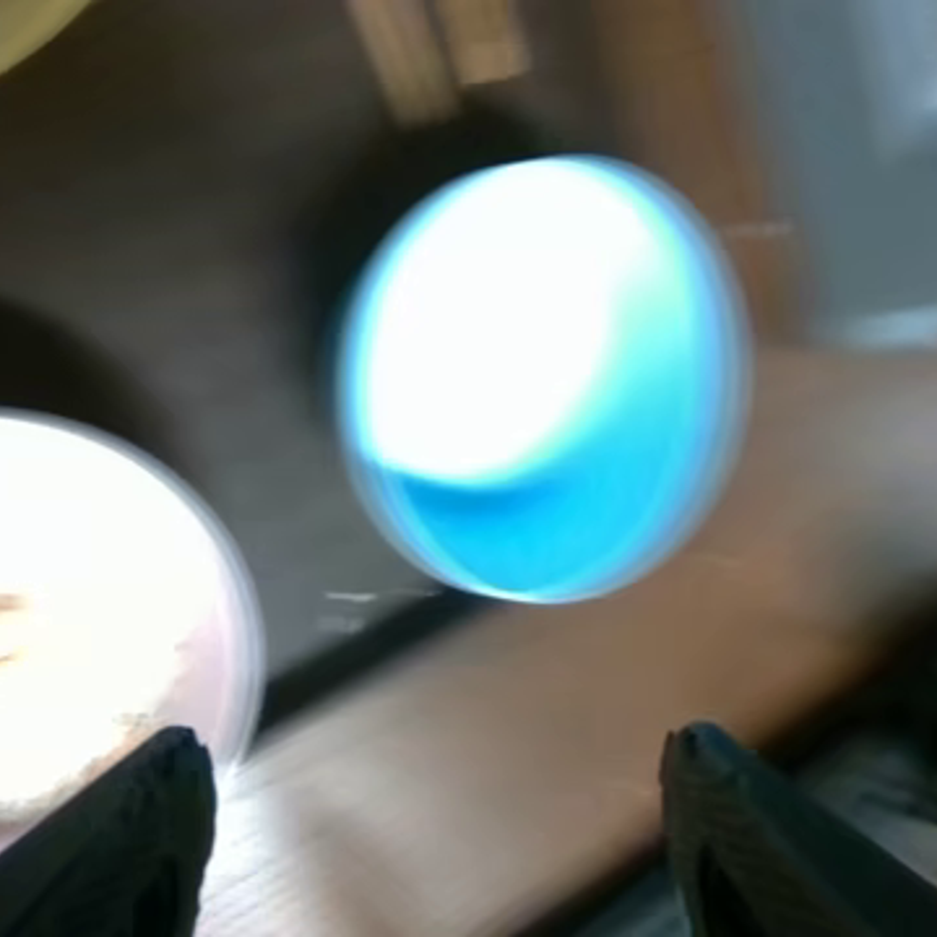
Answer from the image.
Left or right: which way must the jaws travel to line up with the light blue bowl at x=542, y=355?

Confirmed: right.

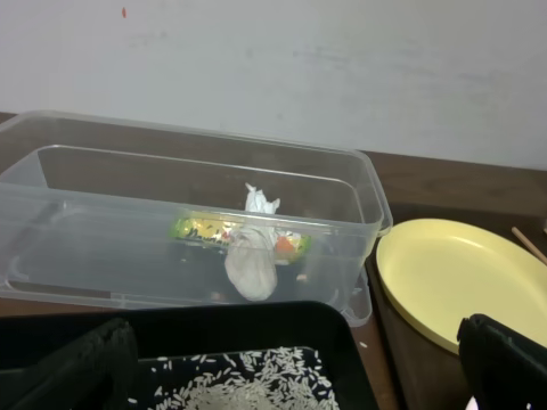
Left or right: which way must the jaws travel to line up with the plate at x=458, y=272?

Confirmed: right.

